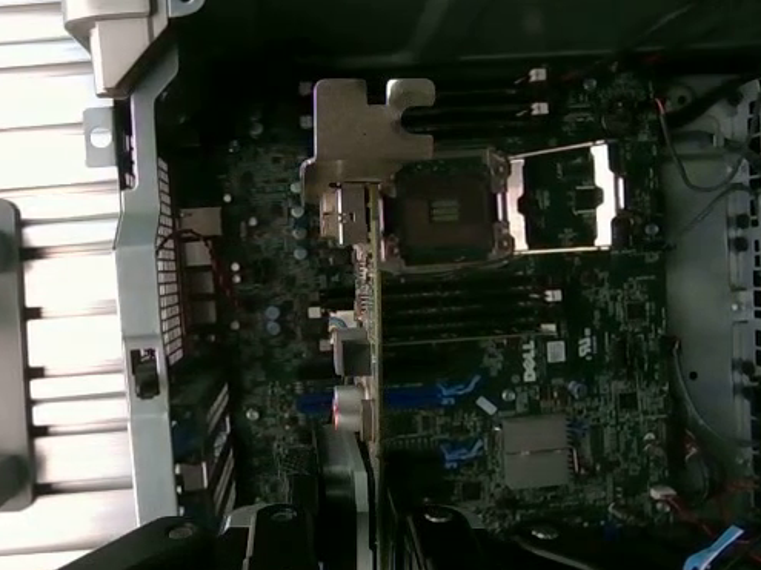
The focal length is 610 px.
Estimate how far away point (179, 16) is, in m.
0.233
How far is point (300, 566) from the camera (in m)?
0.089
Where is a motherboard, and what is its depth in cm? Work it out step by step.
Pixel: (523, 358)
Edge pixels: (229, 310), (664, 298)
Apparent span = sqrt((664 - 229)^2 + (310 - 298)^2) = 435 px
Actual span: about 28.1 cm
Depth = focal length * actual span / apparent span = 610 * 28.1 / 435 = 39.4 cm
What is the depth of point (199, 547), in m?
0.096
